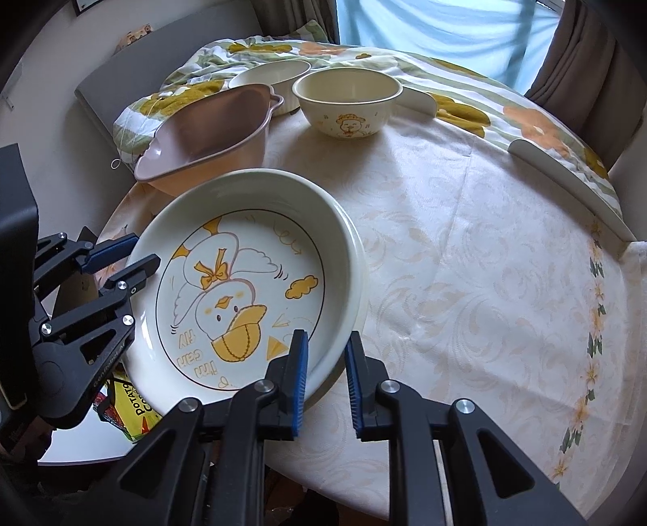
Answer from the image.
Where along the depth axis is point (308,416), counting from the camera in cm? A rough figure will do.
Answer: Judging by eye, point (308,416) is 13 cm from the camera.
Where along the depth axis is the yellow duck drawing at (243,291), counting from the camera in cm? A rough figure will do.
Answer: Judging by eye, the yellow duck drawing at (243,291) is 16 cm from the camera.
Where along the depth axis is the pink oval bowl at (210,134), counting from the camera in cm? A rough figure will do.
Answer: Judging by eye, the pink oval bowl at (210,134) is 24 cm from the camera.
Where along the depth axis is the shallow cream dish at (271,75), counting from the camera in cm? A rough figure will do.
Answer: Judging by eye, the shallow cream dish at (271,75) is 26 cm from the camera.
Where along the depth axis is point (146,339), counting from the camera in cm? A rough figure will do.
Answer: Judging by eye, point (146,339) is 14 cm from the camera.
Where along the depth axis is the round table at (485,263), counting from the camera in cm? A rough figure will do.
Answer: Judging by eye, the round table at (485,263) is 16 cm from the camera.
